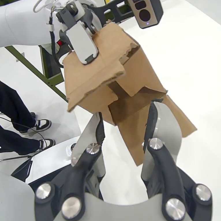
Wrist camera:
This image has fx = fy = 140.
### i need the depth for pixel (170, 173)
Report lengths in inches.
2.6in

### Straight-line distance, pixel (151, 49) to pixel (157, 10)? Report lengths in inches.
12.3in

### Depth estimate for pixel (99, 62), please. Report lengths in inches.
5.4in

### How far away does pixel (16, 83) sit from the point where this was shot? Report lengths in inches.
63.8in

